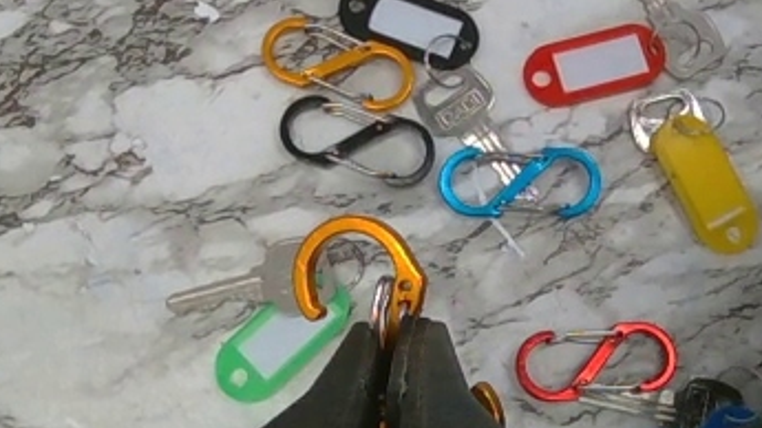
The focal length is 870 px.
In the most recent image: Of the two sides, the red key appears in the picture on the right.
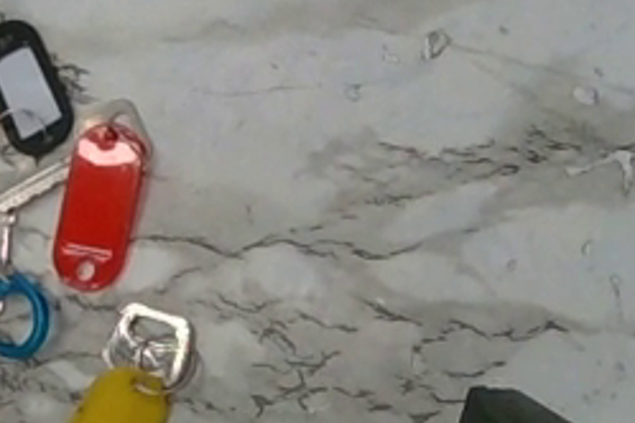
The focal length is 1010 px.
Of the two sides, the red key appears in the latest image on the left.
